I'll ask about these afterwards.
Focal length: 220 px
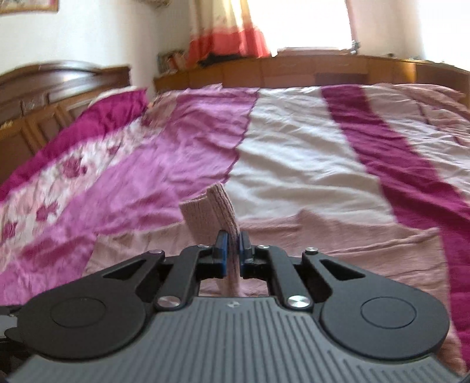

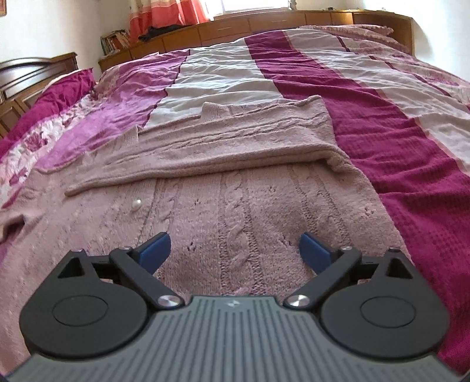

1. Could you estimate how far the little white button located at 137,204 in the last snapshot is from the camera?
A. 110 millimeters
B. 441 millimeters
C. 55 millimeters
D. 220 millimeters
D.
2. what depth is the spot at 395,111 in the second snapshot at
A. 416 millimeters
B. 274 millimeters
B.
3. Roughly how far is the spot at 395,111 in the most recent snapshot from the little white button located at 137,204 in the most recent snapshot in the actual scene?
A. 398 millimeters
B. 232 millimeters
A.
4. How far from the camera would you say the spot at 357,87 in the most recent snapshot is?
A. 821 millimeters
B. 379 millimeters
B.
